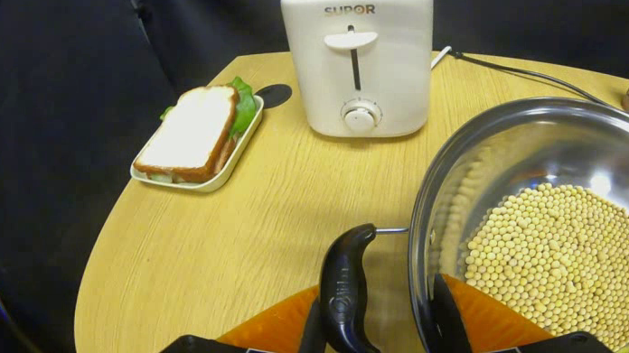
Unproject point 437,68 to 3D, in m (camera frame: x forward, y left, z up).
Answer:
(0.350, -0.165, 0.174)

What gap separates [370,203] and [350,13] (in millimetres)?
162

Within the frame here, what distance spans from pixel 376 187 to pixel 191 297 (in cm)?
18.2

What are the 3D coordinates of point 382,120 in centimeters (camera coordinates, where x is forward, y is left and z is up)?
(24.1, -5.8, 5.5)

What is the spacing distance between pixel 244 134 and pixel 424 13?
7.93 inches

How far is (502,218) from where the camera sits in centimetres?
17.3

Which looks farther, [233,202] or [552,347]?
[233,202]

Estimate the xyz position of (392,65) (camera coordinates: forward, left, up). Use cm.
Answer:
(19.7, -5.5, 9.5)

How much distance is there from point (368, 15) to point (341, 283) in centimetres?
18.5

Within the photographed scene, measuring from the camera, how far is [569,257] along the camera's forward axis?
0.138 meters

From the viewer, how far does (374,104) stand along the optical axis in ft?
0.743

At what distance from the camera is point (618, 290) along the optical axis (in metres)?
0.102

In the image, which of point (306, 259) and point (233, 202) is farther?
point (233, 202)

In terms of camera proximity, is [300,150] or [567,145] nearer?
[567,145]

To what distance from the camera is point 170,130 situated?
27.9 centimetres

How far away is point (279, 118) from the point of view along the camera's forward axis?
32.0 cm

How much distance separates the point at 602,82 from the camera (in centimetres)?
26.4

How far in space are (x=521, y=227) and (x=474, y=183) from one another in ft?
0.181

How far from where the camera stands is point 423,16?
6.53 inches

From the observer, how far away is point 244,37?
504 millimetres

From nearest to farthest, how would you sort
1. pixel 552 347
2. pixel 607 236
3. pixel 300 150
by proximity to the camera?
pixel 552 347, pixel 607 236, pixel 300 150

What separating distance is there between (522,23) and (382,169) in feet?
1.460

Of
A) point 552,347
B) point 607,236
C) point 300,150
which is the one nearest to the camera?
point 552,347
